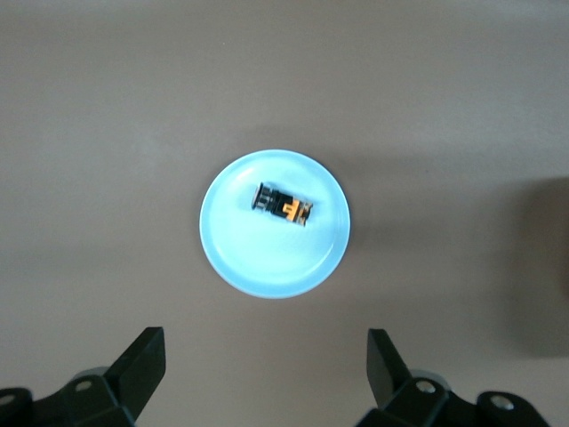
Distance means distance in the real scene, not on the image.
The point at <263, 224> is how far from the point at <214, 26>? 24.2 centimetres.
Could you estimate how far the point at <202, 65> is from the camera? 40.8 centimetres.
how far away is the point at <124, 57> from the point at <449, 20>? 38.8 centimetres.
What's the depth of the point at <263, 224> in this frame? 43.6 centimetres.
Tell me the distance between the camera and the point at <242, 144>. 42.5 centimetres.
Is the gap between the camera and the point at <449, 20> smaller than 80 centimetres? Yes.
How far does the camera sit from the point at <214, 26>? 40.1 centimetres.
